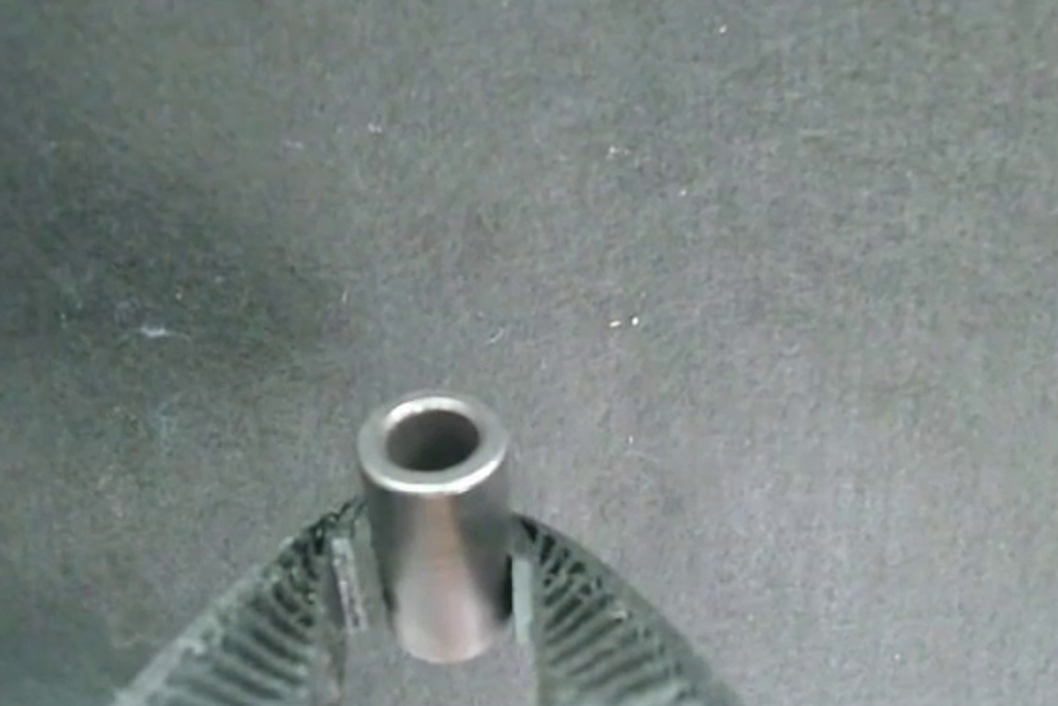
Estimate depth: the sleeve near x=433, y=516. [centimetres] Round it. approximately 10 cm
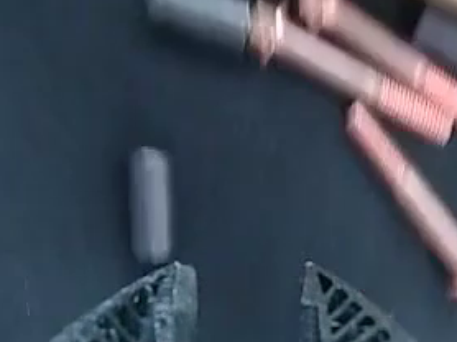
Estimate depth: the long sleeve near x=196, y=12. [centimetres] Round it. approximately 24 cm
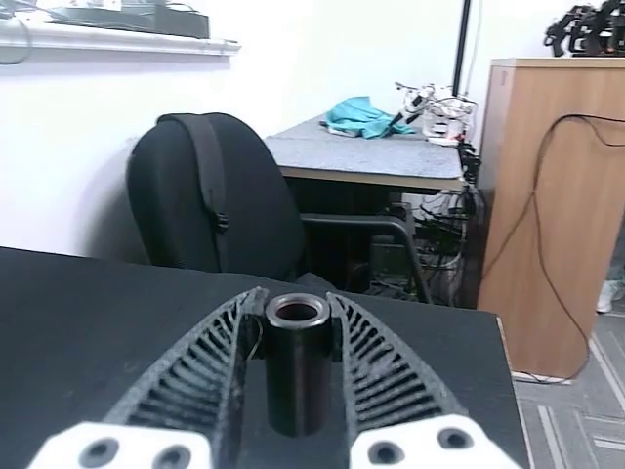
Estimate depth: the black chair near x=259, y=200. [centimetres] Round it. approximately 91 cm
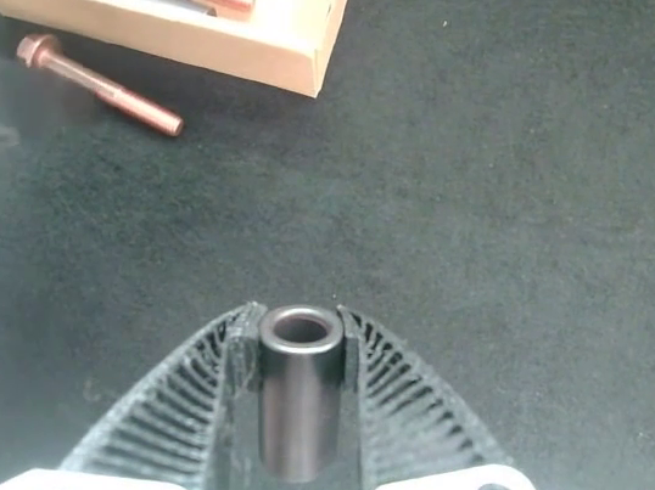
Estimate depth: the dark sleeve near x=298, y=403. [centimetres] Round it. approximately 12 cm
